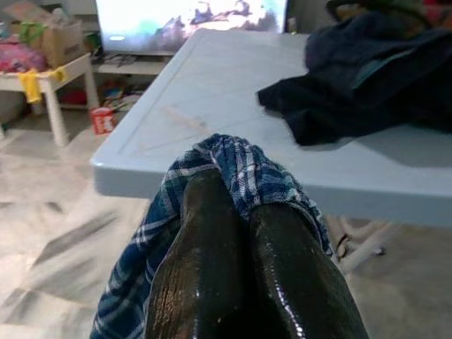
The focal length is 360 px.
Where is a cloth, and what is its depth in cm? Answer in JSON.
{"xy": [372, 80], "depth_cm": 42.6}
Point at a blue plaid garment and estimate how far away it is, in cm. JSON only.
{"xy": [256, 181], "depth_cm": 7.5}
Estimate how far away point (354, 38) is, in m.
0.429
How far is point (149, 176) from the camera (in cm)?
40.5
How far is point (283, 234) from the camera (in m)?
0.064
